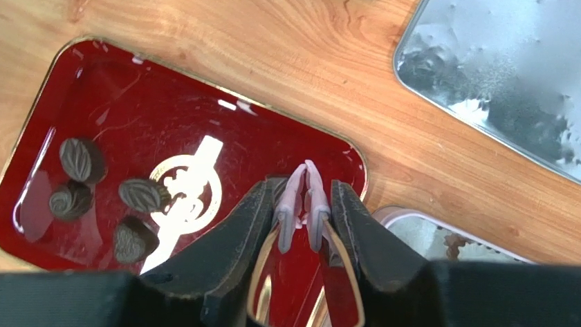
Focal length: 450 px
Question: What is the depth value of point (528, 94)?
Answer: It's roughly 323 millimeters from the lens.

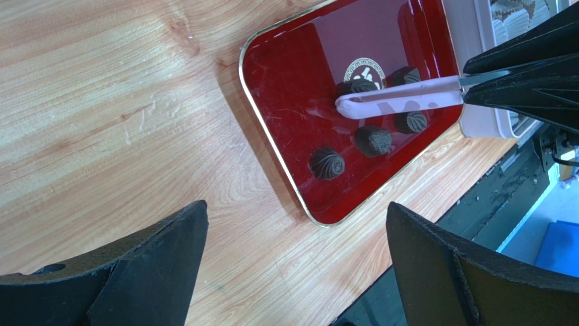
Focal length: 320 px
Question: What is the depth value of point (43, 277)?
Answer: It's roughly 64 millimeters from the lens.

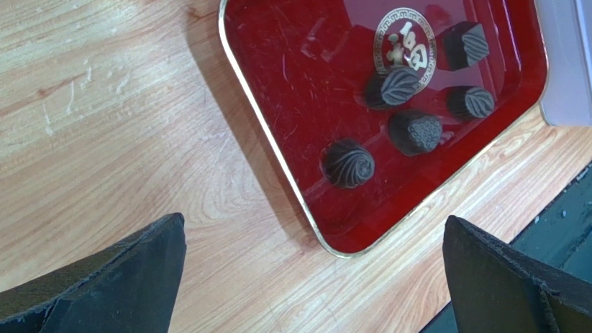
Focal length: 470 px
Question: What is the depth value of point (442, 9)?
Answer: It's roughly 311 millimeters from the lens.

